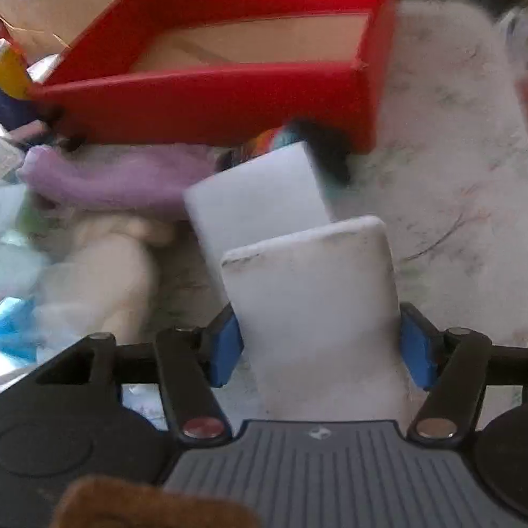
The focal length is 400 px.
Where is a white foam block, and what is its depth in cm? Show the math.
Location: (315, 303)
Edges: (246, 351), (398, 315)
Size in the image = sqrt((398 - 246)**2 + (351 - 315)**2) = 156 px
Actual size ~ 4.8 cm
Distance from the camera = focal length * actual size / size in the image = 400 * 4.8 / 156 = 12.3 cm
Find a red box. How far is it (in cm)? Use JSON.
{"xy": [226, 104], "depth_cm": 23.2}
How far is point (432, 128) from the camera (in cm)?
24.8
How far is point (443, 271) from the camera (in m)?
0.198
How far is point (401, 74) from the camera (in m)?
0.282
